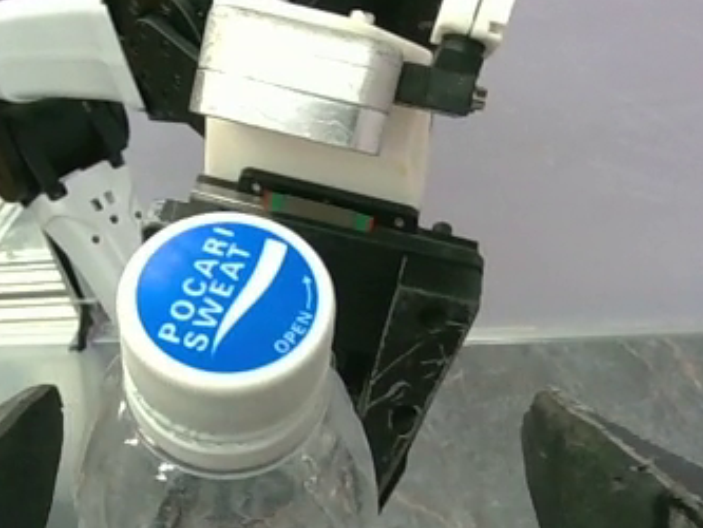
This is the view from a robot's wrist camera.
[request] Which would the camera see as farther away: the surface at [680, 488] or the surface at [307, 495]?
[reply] the surface at [307, 495]
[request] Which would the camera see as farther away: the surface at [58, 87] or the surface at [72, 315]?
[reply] the surface at [72, 315]
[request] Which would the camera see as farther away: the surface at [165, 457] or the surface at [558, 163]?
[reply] the surface at [558, 163]
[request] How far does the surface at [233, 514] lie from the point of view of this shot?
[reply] 127 mm
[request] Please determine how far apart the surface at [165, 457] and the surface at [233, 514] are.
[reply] 15 mm
